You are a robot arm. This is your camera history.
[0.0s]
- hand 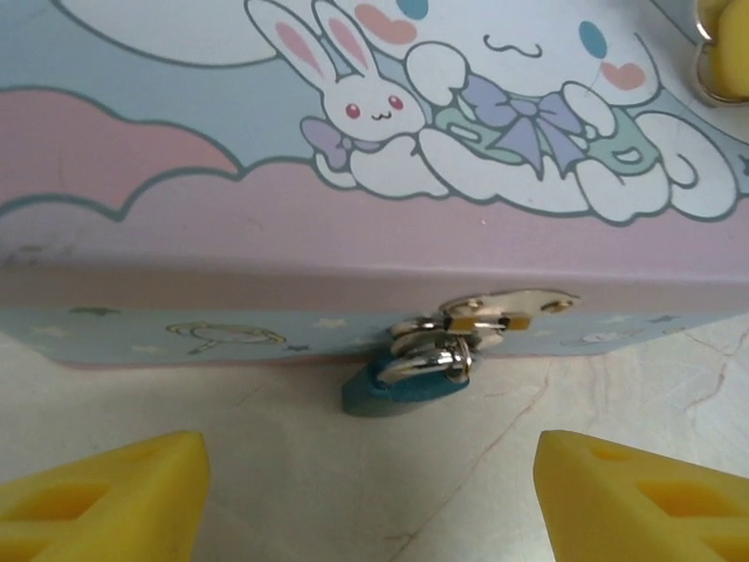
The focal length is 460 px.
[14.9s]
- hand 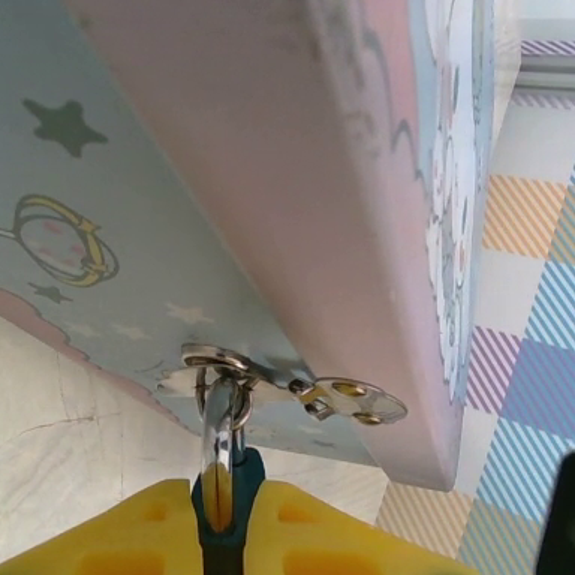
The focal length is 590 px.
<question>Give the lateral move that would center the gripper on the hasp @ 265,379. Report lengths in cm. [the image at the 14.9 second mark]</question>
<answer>0.7cm right</answer>
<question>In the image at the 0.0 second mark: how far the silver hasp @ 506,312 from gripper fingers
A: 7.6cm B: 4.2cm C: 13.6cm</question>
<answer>B</answer>
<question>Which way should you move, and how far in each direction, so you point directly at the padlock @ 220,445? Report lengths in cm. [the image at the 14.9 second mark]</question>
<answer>0.1cm left / 1.7cm up</answer>
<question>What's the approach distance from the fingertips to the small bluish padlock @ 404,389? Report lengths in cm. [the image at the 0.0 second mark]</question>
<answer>0.7cm</answer>
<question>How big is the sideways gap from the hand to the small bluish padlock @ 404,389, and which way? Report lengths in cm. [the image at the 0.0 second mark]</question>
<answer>0.7cm right</answer>
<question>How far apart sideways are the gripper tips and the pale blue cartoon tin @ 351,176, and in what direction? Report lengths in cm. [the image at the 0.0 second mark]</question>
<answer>0.3cm left</answer>
